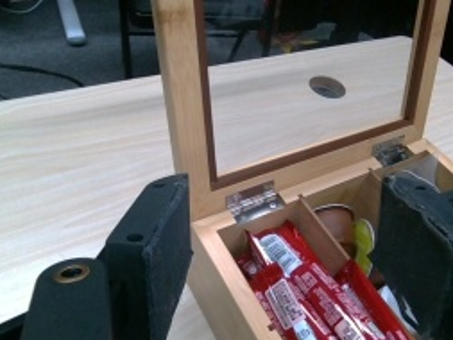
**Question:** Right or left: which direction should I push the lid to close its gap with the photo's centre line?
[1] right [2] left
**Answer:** 2

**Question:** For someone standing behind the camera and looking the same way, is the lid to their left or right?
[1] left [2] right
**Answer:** 2

